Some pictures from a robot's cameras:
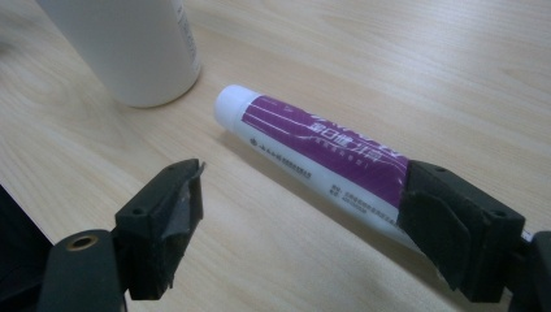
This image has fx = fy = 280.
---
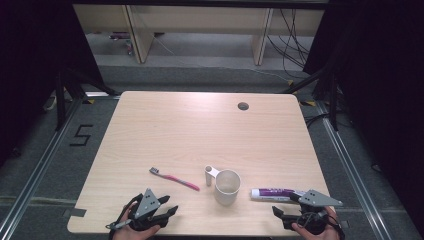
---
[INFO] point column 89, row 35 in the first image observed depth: 15 centimeters.
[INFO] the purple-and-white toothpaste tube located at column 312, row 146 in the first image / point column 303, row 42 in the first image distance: 13 centimeters.
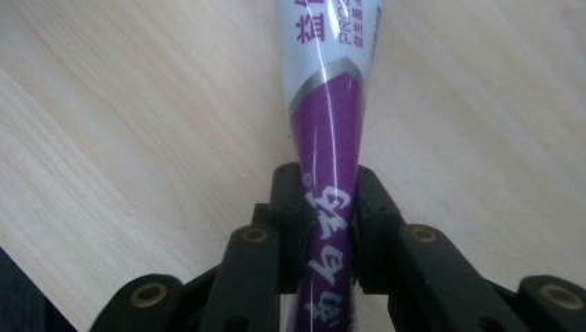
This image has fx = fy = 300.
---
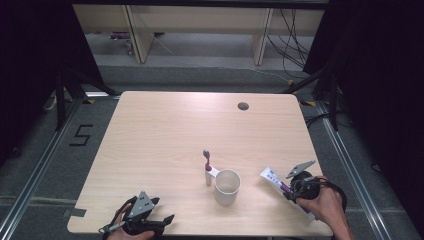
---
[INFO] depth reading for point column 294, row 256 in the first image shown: 14 centimeters.
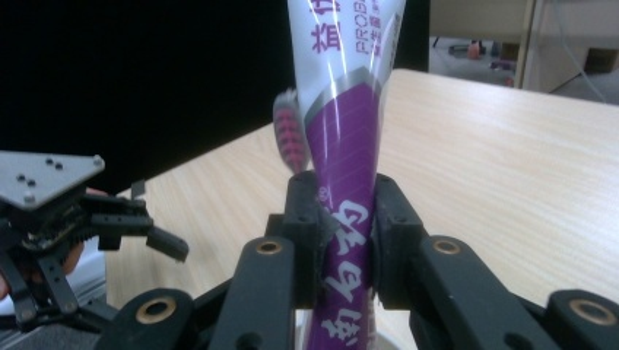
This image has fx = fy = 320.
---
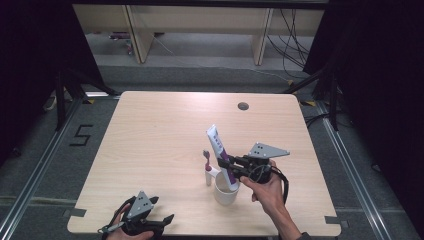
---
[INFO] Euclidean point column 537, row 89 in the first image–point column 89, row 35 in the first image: 27 centimeters.
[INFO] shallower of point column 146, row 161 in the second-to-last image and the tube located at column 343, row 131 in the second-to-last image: The tube located at column 343, row 131 in the second-to-last image.
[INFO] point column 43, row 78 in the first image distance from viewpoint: 24 centimeters.
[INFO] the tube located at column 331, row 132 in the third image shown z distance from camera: 8 centimeters.
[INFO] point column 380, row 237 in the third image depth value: 7 centimeters.
